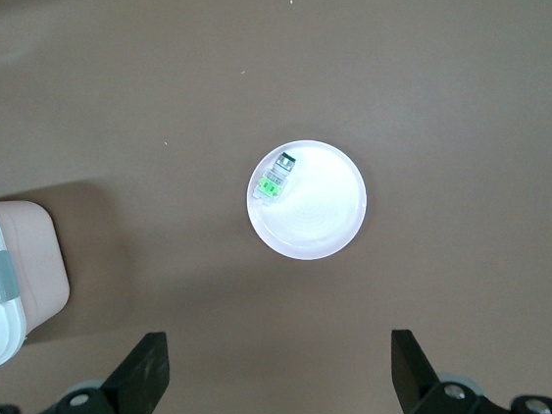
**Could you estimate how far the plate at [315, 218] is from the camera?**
23.6 inches

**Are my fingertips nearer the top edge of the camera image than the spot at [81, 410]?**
yes

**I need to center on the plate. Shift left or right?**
right

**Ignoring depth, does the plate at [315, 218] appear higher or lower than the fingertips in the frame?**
higher

